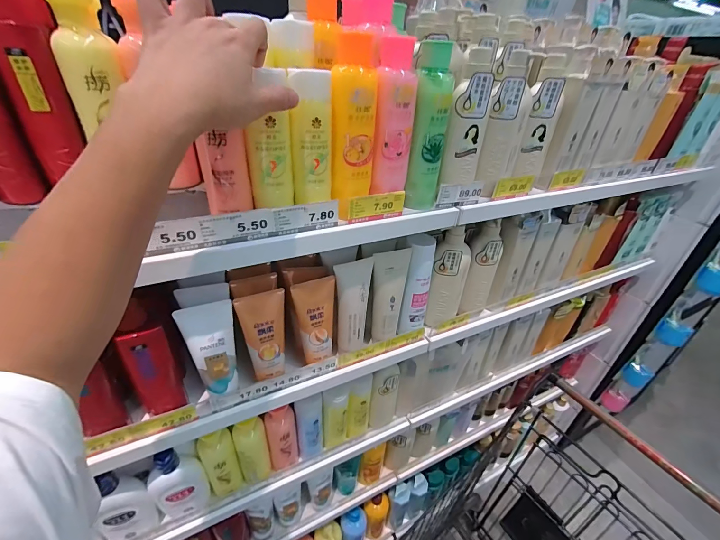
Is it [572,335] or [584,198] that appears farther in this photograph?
[572,335]

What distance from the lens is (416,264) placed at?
0.60 metres

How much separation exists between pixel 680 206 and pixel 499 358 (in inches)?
28.13

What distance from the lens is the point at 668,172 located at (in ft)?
2.66

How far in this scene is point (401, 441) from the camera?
954 mm

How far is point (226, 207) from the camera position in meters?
0.39

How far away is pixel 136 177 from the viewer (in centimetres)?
23.7

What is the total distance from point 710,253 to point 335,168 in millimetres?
1256

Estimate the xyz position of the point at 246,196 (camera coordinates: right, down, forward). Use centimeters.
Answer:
(-14.0, -9.1, 40.3)

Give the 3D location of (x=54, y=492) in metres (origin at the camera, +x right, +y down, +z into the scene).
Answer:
(-0.184, 0.134, 0.196)

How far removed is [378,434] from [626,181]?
0.86 m

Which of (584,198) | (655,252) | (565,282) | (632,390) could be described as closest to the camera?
(584,198)

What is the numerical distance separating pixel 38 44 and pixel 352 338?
534mm

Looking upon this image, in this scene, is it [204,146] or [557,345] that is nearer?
[204,146]

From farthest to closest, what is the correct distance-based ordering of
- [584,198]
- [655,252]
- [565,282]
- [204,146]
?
1. [655,252]
2. [565,282]
3. [584,198]
4. [204,146]

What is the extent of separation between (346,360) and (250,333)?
0.20 meters

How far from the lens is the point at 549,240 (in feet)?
2.47

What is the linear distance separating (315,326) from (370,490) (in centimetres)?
76.6

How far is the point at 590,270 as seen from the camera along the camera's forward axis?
36.17 inches

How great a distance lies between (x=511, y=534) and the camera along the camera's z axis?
88.4 cm

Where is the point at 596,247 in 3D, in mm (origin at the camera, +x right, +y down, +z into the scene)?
(636, -59, 875)

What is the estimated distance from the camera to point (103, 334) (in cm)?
26.8

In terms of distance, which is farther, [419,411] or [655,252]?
[655,252]
